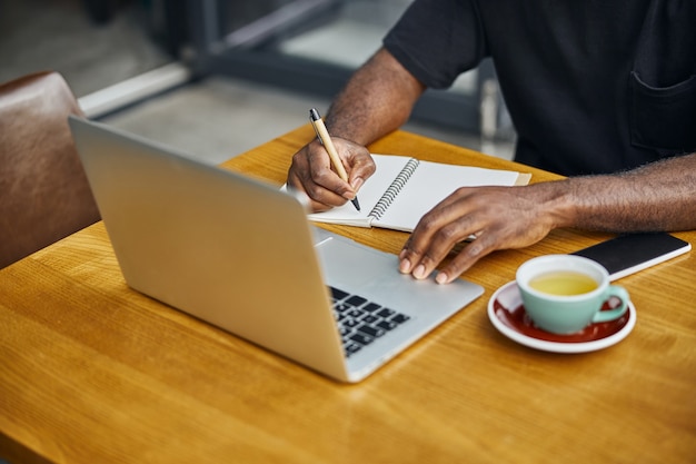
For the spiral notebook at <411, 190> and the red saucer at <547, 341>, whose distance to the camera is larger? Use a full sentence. Comparing the spiral notebook at <411, 190> with the red saucer at <547, 341>, the object at greater depth is the spiral notebook.
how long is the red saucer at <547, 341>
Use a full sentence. The longest visible dimension of the red saucer at <547, 341> is 0.13 meters.
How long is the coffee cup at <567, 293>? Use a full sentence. Taking its longest dimension, the coffee cup at <567, 293> measures about 0.11 meters.
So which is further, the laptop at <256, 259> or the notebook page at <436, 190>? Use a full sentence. In terms of distance to the camera, between the laptop at <256, 259> and the notebook page at <436, 190> the larger belongs to the notebook page.
